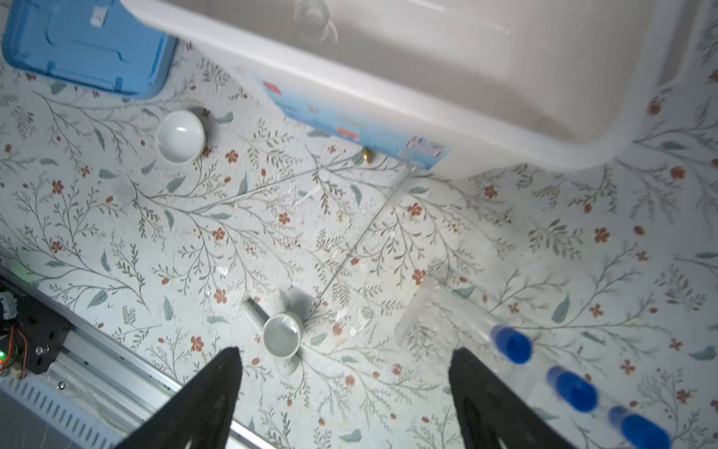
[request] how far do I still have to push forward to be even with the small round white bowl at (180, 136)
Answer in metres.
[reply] Around 0.276 metres to go.
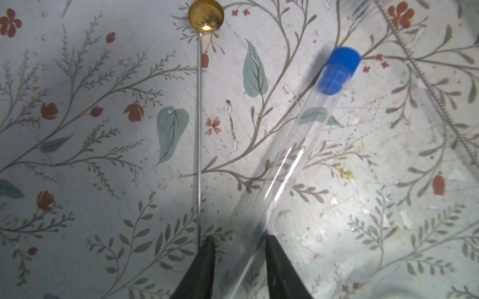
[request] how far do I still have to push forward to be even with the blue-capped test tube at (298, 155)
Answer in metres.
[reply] Around 0.026 metres to go.
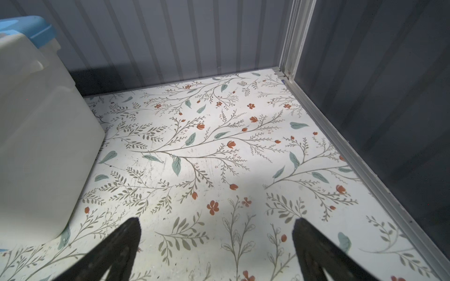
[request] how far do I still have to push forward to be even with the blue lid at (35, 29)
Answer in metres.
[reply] Around 0.154 metres to go.
